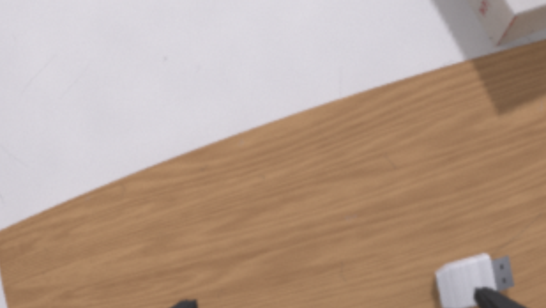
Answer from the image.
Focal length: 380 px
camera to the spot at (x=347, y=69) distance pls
It's roughly 6.8 in from the lens.
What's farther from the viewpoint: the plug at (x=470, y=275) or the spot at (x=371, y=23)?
It would be the spot at (x=371, y=23).
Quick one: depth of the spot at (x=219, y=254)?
It's 6.9 in away.
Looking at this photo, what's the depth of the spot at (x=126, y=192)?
About 7.7 in.
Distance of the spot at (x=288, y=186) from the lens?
Its depth is about 6.7 in.
